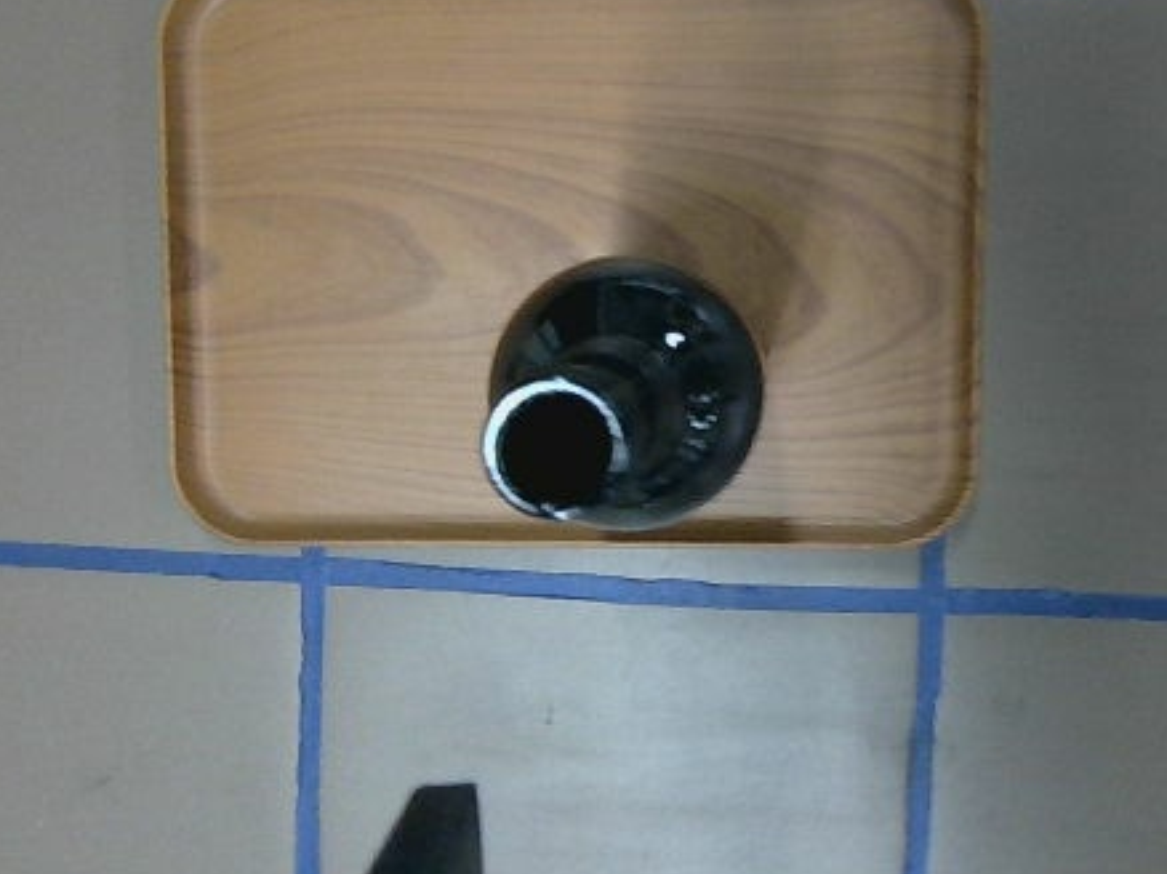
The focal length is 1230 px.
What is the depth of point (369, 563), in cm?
48.6
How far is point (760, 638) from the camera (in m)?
0.485
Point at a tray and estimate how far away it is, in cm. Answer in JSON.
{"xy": [406, 137], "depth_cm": 47.2}
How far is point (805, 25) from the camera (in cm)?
46.3
